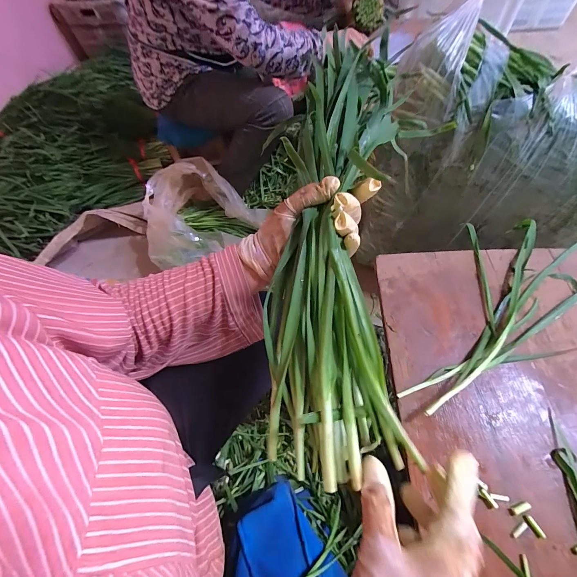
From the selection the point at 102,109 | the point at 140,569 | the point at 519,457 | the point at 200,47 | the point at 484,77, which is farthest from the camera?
the point at 102,109

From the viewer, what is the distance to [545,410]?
0.414 metres

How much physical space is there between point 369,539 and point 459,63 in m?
0.709

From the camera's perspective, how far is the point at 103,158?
1158mm

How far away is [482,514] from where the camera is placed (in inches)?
14.27

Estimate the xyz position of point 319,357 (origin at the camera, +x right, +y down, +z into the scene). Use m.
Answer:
(0.027, 0.060, 0.258)

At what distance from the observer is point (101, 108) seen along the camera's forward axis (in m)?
1.172

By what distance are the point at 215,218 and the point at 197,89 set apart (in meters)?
0.393

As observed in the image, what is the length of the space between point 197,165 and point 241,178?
0.488ft

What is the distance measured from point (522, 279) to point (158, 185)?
1.045 meters

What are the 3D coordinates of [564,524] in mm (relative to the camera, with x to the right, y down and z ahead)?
(320, 274, 349)

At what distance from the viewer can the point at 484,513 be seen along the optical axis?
363 millimetres

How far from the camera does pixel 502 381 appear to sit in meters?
0.436

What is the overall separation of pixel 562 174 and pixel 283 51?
2.264 ft

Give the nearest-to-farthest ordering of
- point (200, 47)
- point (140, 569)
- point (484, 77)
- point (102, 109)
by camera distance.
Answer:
point (140, 569) < point (484, 77) < point (200, 47) < point (102, 109)

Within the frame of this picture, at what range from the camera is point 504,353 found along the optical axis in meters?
0.439

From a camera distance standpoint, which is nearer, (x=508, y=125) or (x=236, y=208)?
(x=508, y=125)

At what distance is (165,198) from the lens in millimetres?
1039

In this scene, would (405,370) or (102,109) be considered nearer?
(405,370)

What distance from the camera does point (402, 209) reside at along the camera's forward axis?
2.443 ft

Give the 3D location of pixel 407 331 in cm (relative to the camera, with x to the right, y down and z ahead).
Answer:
(19.7, 7.1, 49.7)

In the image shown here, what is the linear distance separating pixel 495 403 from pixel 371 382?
0.293 metres

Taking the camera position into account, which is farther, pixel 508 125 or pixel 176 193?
pixel 176 193
